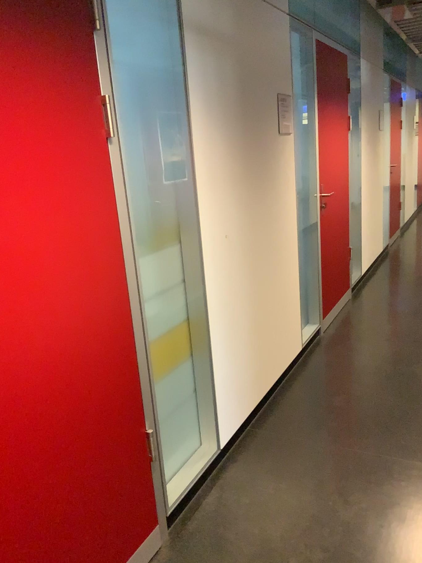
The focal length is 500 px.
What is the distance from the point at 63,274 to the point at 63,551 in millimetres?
804

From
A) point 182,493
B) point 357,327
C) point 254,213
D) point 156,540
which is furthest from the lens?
point 357,327

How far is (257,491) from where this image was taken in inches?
84.1

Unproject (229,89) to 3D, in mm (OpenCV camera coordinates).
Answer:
(82, -872, 2255)

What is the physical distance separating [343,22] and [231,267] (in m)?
2.47

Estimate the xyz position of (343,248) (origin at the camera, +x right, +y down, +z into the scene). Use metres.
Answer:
(1.16, -0.29, 4.35)

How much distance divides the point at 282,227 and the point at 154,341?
1281 millimetres

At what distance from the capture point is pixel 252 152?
250 centimetres

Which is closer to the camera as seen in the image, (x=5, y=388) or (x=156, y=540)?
(x=5, y=388)

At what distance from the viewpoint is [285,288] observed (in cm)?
303

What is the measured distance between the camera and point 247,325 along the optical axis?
8.41ft

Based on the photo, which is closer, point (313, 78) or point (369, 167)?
point (313, 78)

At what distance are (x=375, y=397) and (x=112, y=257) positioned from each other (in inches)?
74.8

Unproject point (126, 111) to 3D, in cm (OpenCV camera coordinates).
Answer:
(-30, -61, 178)

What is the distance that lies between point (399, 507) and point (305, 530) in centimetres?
40

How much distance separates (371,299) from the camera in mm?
4525

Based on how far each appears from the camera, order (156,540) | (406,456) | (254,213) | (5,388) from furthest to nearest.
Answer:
(254,213), (406,456), (156,540), (5,388)

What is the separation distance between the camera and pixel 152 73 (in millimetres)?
1883

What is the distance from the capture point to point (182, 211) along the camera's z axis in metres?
2.08

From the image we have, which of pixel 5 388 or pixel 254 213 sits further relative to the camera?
pixel 254 213

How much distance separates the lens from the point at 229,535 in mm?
1911

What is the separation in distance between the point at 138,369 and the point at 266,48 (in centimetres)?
184

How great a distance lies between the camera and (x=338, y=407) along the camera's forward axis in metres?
2.76
